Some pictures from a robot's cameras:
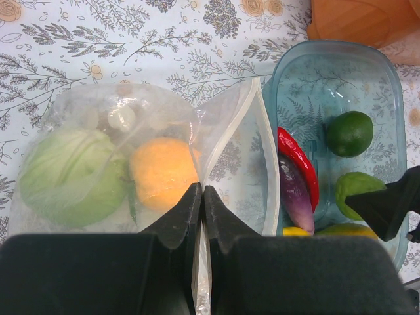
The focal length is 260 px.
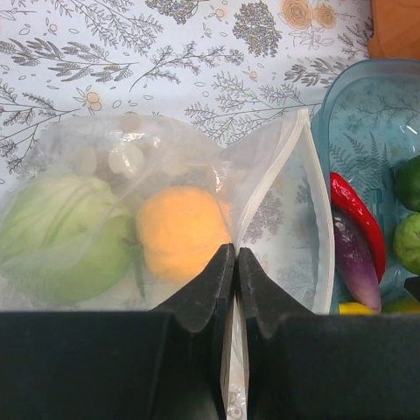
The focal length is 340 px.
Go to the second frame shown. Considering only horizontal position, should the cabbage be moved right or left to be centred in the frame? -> Right.
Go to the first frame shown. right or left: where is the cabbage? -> Left.
